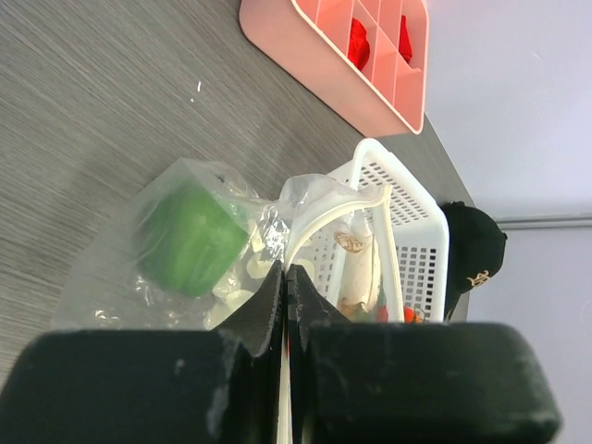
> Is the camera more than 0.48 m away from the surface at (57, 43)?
No.
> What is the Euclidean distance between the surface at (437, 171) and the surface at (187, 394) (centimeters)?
86
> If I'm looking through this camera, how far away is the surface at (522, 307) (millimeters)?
891
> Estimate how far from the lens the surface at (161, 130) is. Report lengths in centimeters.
32
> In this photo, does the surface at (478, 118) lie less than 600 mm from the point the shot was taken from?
No.
